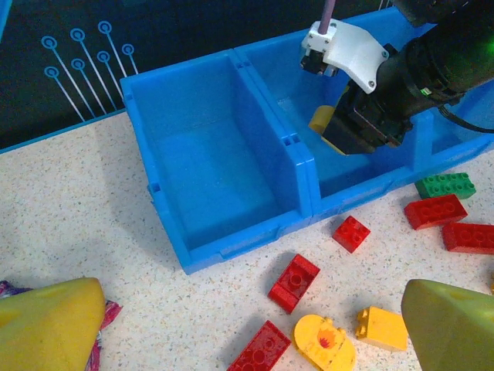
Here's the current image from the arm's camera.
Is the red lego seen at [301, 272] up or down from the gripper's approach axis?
down
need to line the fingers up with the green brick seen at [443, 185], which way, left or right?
right
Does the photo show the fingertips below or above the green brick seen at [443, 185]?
below
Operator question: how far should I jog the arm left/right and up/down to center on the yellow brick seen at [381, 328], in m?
0.131 right and 0.190 down
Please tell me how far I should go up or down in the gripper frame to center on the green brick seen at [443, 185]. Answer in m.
0.107 down
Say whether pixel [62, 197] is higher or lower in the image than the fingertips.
higher
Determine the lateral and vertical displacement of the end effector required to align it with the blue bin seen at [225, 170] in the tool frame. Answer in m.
0.038 left and 0.105 down
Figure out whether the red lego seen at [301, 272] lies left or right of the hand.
right
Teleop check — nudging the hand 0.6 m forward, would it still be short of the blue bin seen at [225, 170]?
no
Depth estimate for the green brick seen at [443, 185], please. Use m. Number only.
0.396
